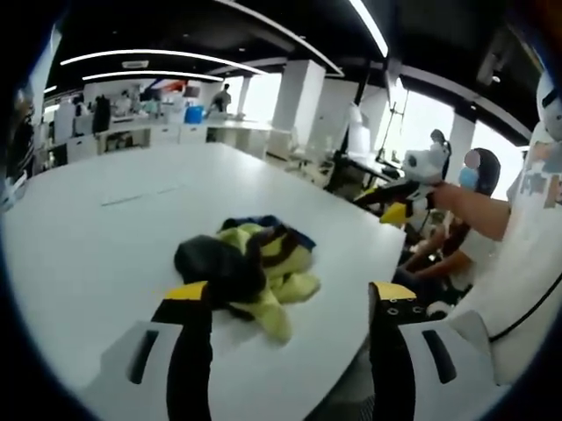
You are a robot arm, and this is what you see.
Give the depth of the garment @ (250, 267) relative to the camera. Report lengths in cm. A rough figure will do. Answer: Roughly 20 centimeters.
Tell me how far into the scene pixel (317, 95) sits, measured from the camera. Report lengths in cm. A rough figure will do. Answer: Roughly 393 centimeters.
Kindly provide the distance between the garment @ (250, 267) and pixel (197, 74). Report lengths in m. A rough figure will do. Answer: Best guess: 6.99 meters.
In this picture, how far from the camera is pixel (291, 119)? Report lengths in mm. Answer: 3889 millimeters from the camera.
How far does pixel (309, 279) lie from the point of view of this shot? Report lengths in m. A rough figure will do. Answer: 0.30 meters, roughly.
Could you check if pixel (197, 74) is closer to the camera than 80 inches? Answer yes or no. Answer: No.
